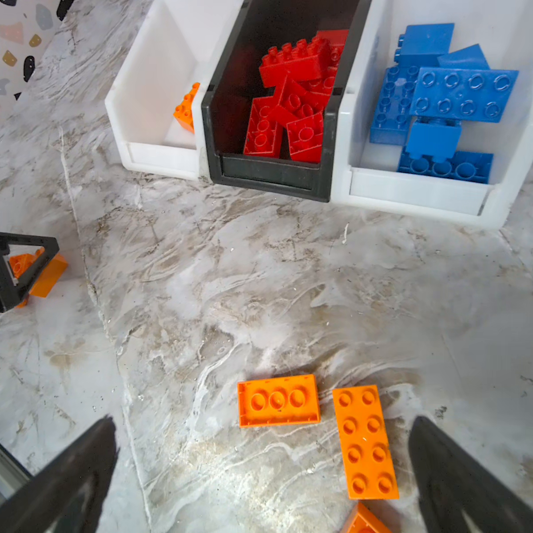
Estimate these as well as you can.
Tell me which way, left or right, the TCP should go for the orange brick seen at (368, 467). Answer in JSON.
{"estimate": "right"}
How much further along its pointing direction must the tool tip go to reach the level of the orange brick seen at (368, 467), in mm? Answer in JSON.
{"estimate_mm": 57}
